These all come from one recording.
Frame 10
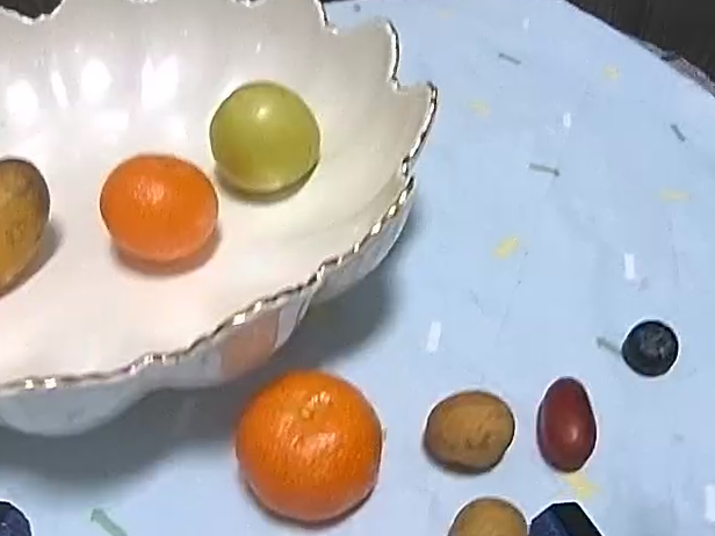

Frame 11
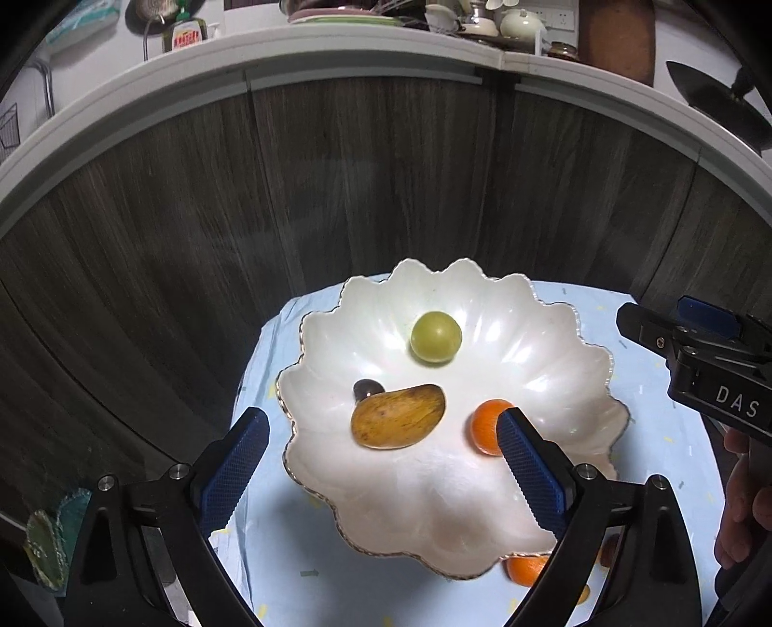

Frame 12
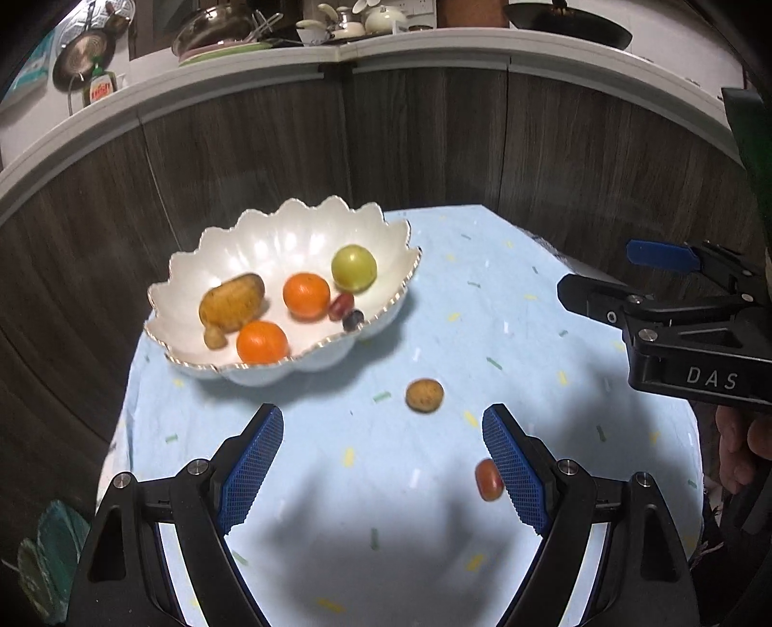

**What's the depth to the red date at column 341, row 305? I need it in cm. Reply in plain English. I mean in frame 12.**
Roughly 28.2 cm from the viewpoint.

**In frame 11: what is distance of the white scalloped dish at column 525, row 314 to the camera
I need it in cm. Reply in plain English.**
The camera is 28.2 cm from the white scalloped dish at column 525, row 314.

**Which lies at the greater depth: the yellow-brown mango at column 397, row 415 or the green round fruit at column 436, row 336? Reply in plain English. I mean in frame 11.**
The green round fruit, it's more distant.

